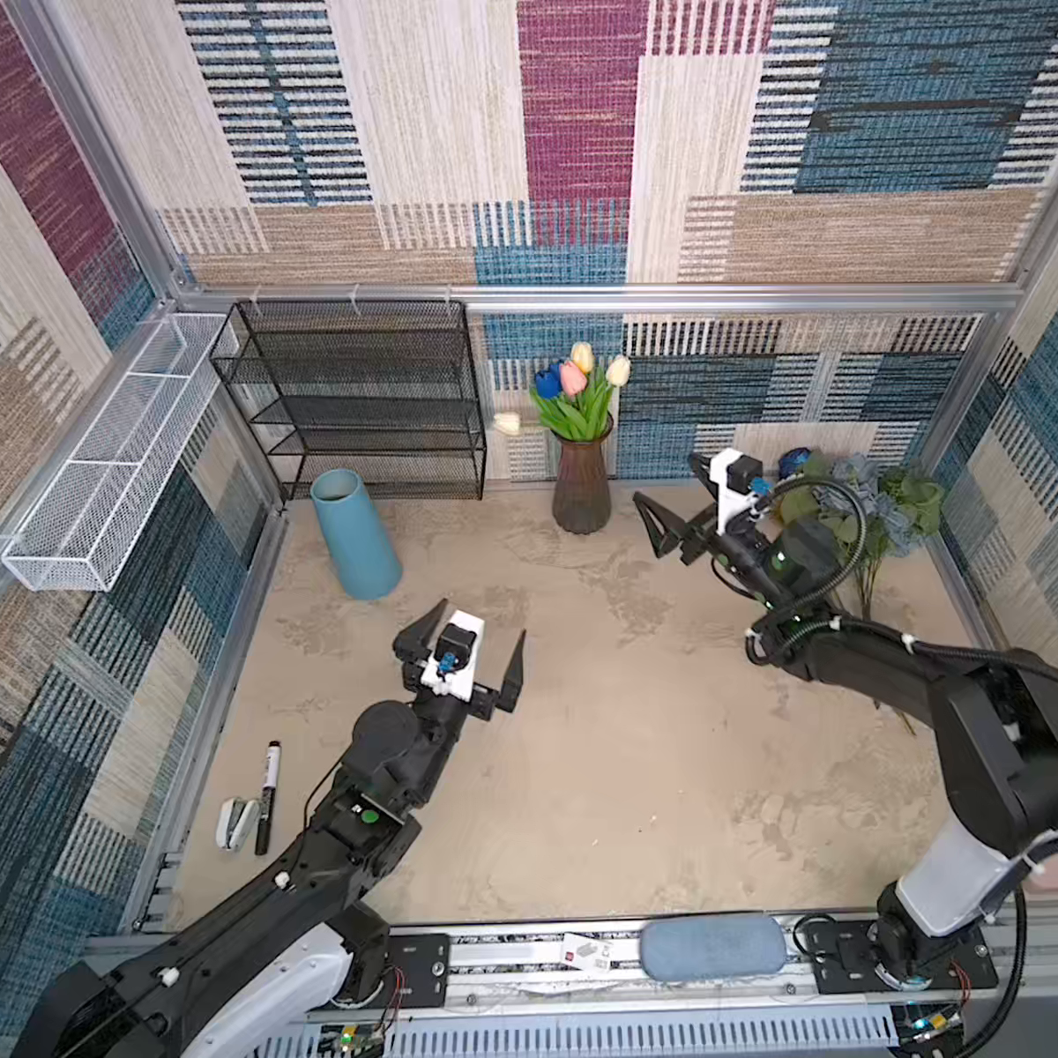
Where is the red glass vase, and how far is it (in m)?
(581, 504), 1.138 m
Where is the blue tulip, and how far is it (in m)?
(547, 390), 0.959 m
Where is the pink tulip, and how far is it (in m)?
(575, 418), 0.994 m
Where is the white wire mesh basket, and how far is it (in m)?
(83, 529), 0.716 m
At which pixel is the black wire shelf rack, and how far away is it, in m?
(385, 394), 1.121 m
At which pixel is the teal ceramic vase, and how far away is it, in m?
(368, 564), 1.050 m
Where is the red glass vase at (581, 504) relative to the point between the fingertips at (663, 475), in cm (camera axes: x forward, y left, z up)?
32.4, 9.5, -1.4
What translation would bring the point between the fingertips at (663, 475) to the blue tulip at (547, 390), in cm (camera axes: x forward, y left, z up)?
14.5, 14.7, 13.9
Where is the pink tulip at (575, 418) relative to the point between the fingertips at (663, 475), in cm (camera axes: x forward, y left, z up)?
18.0, 10.7, 10.5
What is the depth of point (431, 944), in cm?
75.8
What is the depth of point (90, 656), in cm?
78.7
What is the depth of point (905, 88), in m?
0.794
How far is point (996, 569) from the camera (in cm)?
106.7
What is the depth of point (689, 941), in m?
0.739
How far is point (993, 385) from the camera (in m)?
1.069
